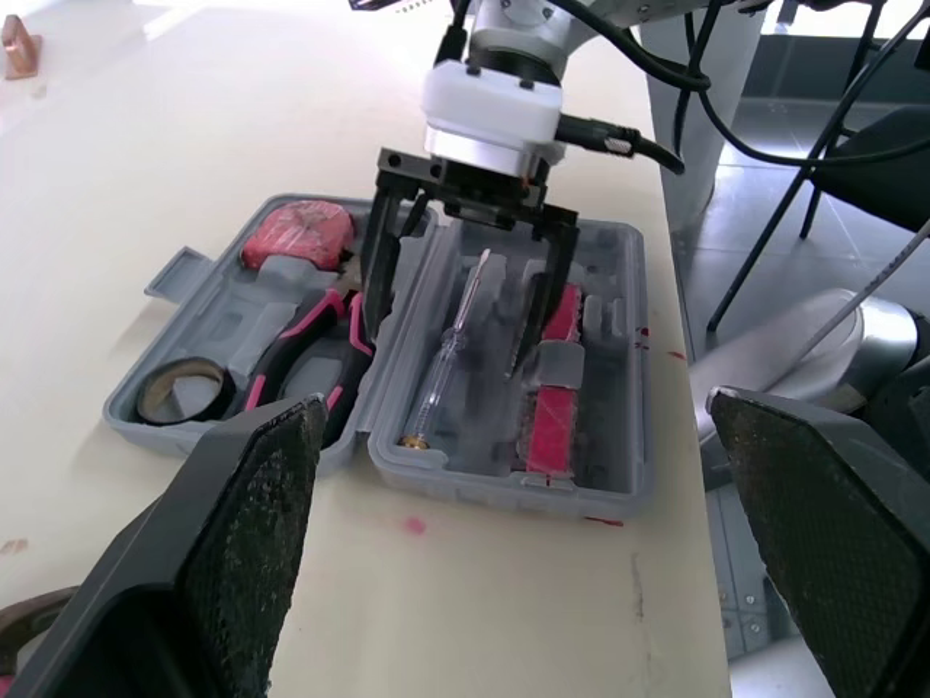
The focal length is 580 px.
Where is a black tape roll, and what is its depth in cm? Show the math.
Location: (156, 388)
Edge pixels: (137, 397), (235, 384)
Apparent size = sqrt((235 - 137)^2 + (397 - 384)^2) = 99 px
Actual size: about 4.3 cm
Depth = focal length * actual size / apparent size = 580 * 4.3 / 99 = 25.2 cm
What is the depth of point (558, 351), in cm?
27.2
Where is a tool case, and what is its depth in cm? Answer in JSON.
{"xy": [234, 309], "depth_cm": 30.5}
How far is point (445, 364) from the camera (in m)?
0.275
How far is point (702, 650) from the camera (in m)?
0.200
